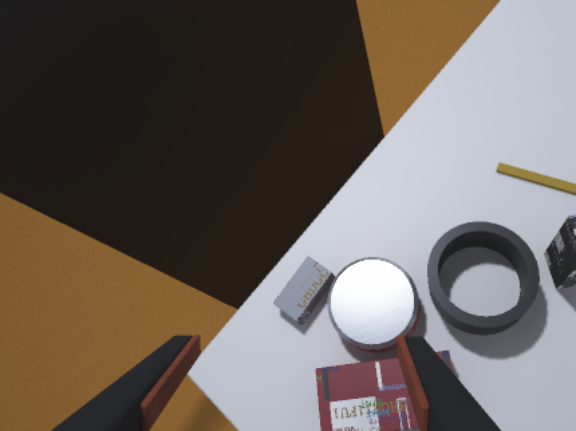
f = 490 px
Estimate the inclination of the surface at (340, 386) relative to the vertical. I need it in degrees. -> 90°
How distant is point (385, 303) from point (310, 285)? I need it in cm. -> 7.8 cm
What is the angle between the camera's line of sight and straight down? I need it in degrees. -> 27°
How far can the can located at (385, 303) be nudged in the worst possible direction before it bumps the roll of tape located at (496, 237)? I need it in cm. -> 1.1 cm
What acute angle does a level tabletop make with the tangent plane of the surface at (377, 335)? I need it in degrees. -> 0°
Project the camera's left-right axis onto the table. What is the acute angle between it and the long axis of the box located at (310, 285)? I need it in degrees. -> 51°
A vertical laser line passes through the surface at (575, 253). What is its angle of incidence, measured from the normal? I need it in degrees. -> 89°
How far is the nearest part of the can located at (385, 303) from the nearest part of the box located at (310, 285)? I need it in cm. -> 0.8 cm
